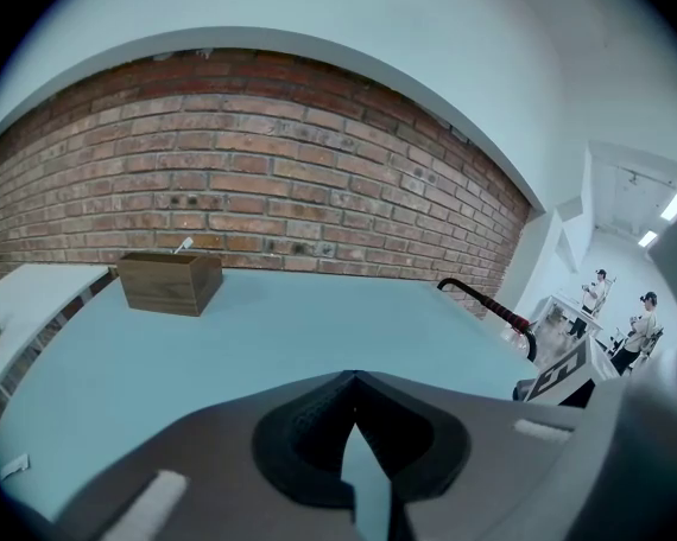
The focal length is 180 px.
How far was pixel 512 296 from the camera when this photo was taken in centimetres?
98.8

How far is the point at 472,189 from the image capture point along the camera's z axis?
2.225 feet

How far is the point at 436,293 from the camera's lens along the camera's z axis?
68.5cm

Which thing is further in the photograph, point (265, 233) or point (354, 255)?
point (354, 255)

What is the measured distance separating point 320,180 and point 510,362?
76.3 centimetres

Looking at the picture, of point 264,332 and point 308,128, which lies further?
point 308,128

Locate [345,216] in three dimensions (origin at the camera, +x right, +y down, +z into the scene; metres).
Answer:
(0.021, -0.181, 0.587)

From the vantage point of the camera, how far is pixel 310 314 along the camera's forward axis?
0.41 metres

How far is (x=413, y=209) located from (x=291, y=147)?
18.85 inches

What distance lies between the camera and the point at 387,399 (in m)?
0.07

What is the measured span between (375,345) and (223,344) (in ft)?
0.97

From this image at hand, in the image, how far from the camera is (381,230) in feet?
2.11

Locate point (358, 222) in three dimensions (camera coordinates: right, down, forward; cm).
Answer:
(6.6, -16.7, 60.8)

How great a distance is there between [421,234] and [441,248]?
156mm

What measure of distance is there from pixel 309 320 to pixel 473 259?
972mm

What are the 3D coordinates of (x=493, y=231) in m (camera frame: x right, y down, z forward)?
(0.903, -0.244, 0.832)

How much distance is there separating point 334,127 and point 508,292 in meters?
1.53

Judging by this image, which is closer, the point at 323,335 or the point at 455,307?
the point at 323,335

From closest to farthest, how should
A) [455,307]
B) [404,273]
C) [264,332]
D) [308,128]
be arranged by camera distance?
[264,332]
[308,128]
[455,307]
[404,273]

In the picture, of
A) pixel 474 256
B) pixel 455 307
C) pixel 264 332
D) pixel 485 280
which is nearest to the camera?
pixel 264 332

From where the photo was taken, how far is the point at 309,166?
0.50m

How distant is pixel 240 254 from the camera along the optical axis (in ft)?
1.77

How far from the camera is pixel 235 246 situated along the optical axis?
52.6cm
